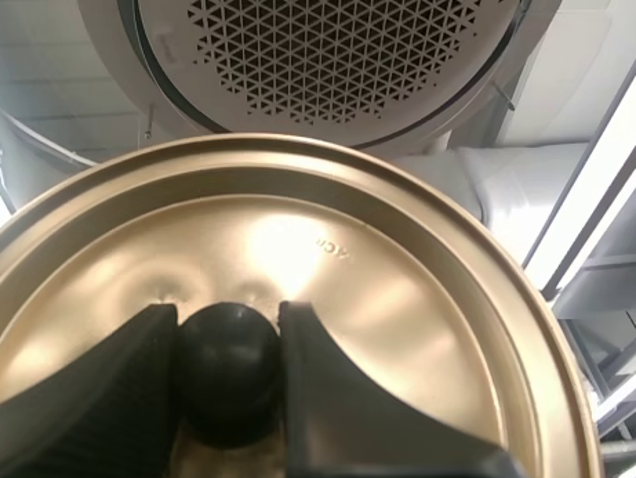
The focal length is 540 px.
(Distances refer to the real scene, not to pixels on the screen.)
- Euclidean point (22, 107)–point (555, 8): 183 cm.
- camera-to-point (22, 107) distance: 195 cm.
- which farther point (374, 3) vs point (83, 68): Point (83, 68).
